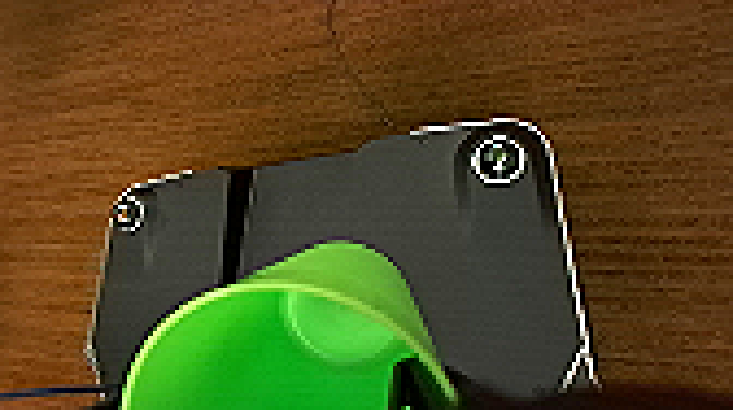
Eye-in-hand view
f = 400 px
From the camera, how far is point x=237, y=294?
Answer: 13.4 cm
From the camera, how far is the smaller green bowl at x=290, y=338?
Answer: 18.6 cm
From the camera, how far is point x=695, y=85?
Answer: 62.8 cm
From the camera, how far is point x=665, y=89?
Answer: 64.0 cm
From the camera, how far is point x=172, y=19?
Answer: 102.5 cm
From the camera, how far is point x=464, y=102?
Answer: 74.1 cm
